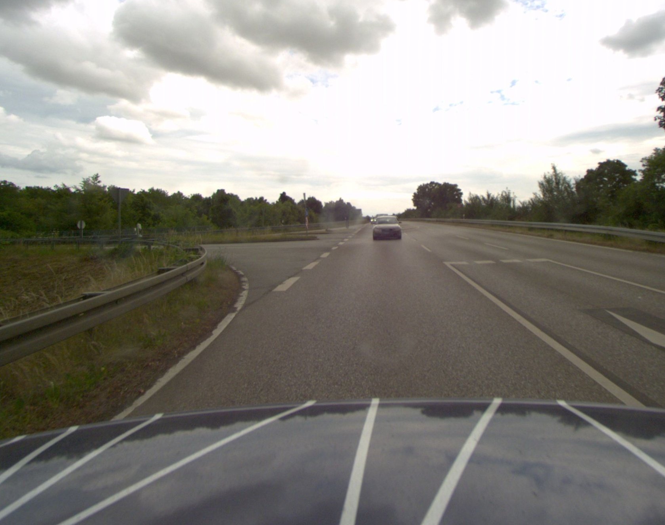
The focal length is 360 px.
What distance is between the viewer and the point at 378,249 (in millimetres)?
16670

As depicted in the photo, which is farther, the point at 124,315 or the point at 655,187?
the point at 655,187

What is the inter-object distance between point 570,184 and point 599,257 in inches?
472

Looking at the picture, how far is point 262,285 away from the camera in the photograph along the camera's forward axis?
30.1 feet

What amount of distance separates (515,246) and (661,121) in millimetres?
7029

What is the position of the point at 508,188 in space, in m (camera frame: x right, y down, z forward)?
(16.33, -6.78, 31.00)

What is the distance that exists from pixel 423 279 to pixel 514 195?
2691 cm

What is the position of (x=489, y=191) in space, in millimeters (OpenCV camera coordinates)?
(19238, -8597, 41258)

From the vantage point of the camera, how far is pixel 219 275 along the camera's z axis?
9.78m

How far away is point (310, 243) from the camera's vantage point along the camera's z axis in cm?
2158

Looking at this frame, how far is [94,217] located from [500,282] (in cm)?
4265

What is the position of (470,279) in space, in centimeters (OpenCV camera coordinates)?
(340, 42, 853)

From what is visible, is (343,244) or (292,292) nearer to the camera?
(292,292)

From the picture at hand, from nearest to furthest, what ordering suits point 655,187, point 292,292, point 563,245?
point 292,292 → point 563,245 → point 655,187

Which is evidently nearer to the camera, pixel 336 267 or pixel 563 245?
pixel 336 267

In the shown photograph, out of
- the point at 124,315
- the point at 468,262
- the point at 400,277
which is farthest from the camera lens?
the point at 468,262

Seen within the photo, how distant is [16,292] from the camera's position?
13.9 metres

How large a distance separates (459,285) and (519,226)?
18.4 m

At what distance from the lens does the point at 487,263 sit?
10.8 meters

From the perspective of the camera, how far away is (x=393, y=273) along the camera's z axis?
33.0 ft

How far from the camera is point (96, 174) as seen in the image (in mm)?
41356

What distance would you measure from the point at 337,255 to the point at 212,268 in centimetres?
562

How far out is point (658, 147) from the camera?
35.8 metres
